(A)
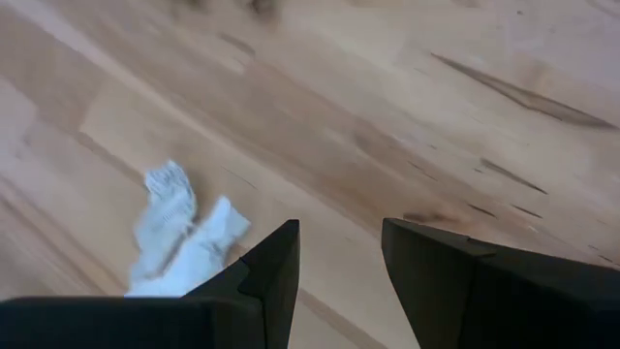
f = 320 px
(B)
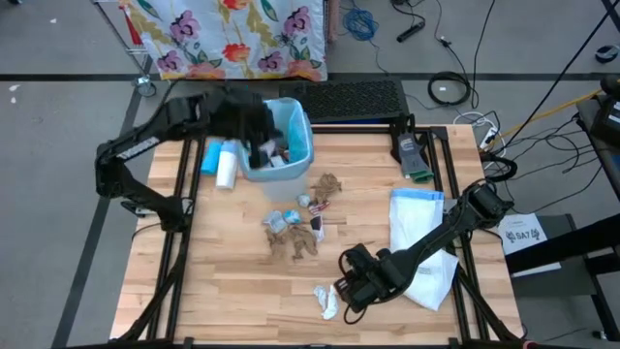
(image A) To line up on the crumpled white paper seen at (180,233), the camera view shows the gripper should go down.
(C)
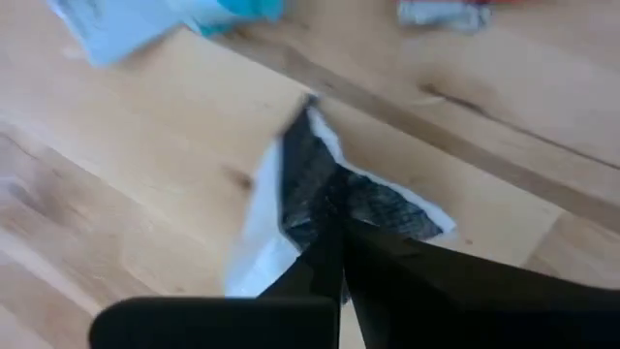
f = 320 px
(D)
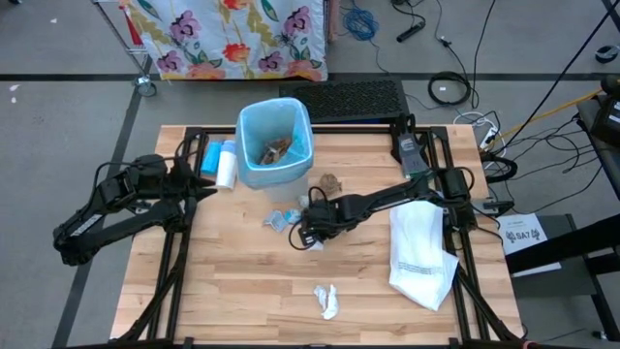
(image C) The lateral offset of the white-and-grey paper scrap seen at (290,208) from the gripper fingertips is 1.8 centimeters left.
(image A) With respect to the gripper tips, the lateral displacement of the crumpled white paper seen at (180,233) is 9.1 centimeters left.
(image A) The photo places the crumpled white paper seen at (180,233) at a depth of 19.2 centimeters.
